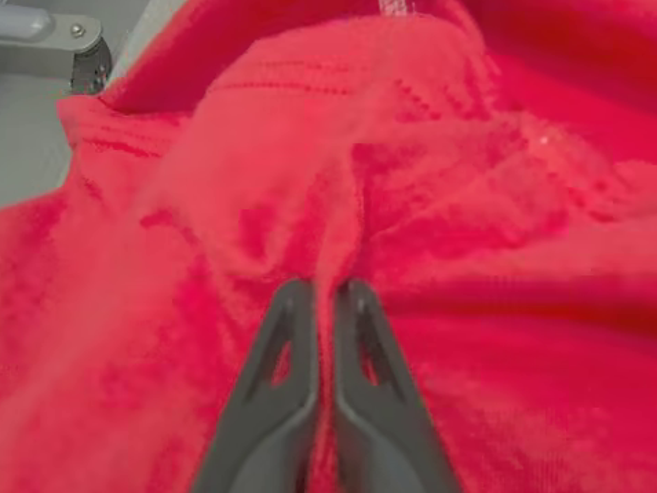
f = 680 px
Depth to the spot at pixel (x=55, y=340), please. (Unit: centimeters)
Approximately 13.8 centimeters
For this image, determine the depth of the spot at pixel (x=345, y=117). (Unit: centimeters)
Approximately 12.8 centimeters
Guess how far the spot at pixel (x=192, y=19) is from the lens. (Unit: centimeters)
Approximately 18.6 centimeters
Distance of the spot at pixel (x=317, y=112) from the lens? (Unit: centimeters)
Approximately 13.6 centimeters
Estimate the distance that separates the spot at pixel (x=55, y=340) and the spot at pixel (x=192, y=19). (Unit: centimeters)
Approximately 9.7 centimeters
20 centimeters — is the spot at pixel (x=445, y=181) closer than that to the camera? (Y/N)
Y
